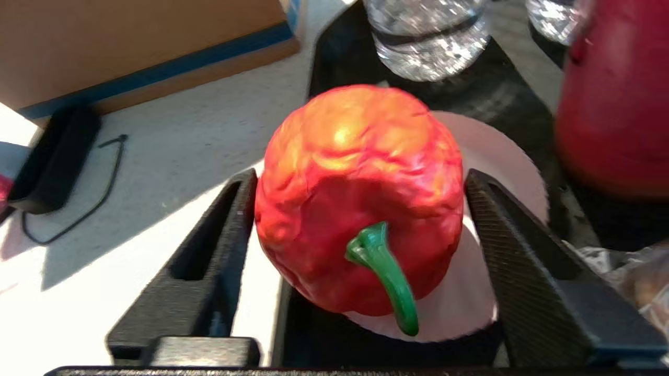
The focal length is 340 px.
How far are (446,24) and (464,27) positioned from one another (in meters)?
0.013

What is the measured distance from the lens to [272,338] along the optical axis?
6.98 inches

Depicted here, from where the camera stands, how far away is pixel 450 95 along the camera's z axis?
8.94 inches

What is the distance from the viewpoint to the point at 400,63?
23.4 cm

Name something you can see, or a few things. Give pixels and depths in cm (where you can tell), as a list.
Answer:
- cardboard box (130, 47)
- glossy red pepper (361, 198)
- glass (426, 36)
- black tray (501, 89): 21.5 cm
- white plate (501, 151)
- red container (616, 98)

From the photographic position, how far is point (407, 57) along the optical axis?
226 millimetres

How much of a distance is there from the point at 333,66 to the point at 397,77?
5.8cm

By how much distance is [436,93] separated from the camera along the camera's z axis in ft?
0.761

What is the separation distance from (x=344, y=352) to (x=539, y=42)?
22.7cm

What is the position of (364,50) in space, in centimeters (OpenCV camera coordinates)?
(2.2, -11.4, 27.6)

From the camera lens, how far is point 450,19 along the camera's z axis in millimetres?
200

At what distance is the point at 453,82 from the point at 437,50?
2.6 cm

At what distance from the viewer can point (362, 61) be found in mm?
271

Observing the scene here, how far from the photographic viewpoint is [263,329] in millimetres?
182

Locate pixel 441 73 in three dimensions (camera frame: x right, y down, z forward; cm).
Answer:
(7.1, -8.0, 23.2)
